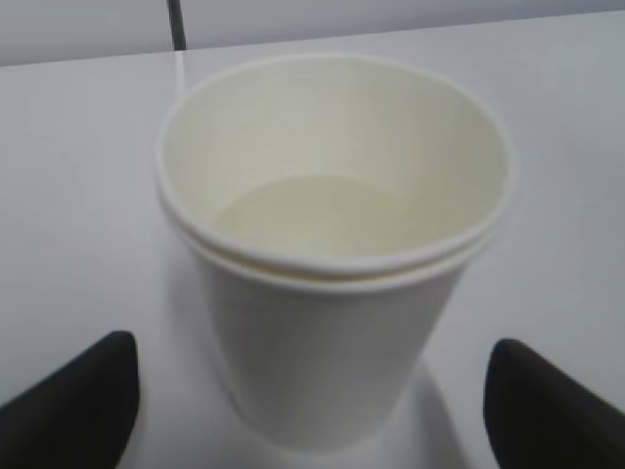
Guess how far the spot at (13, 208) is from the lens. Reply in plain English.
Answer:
Around 200 mm.
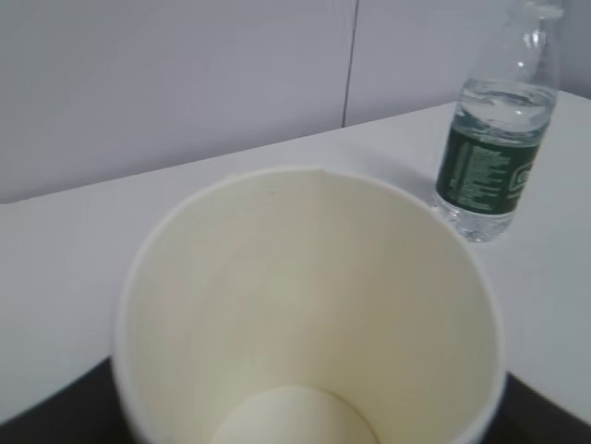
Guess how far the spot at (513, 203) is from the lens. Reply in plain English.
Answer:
Around 304 mm.
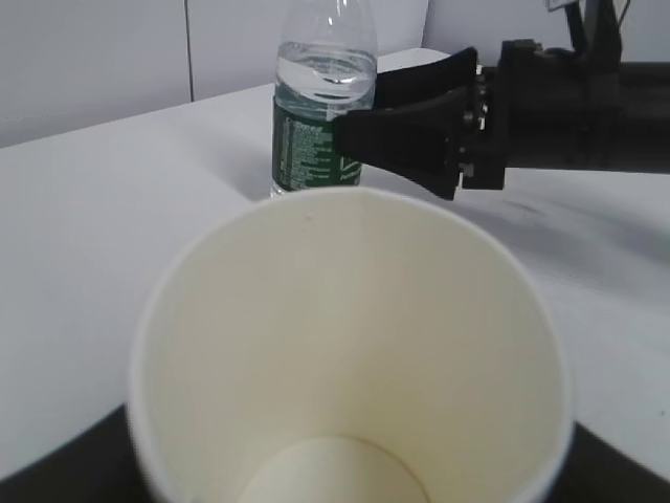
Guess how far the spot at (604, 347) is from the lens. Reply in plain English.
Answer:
Around 268 mm.
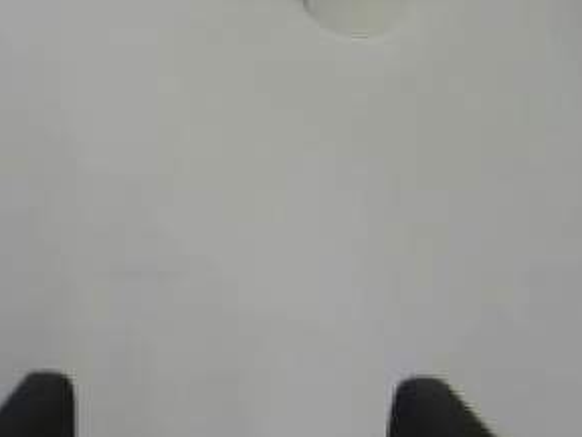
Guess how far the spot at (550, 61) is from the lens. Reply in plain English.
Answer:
Around 502 mm.
